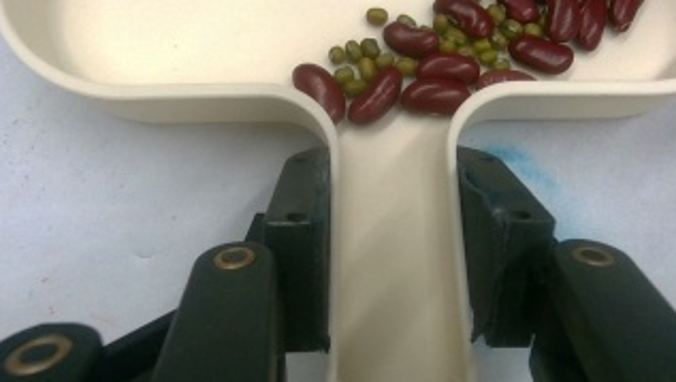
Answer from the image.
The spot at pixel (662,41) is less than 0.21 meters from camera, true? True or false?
True
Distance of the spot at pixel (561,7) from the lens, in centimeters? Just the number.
10.7
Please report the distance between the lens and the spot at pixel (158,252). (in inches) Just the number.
4.4
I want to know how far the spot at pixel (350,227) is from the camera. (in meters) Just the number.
0.101
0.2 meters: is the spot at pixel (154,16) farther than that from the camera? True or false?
False
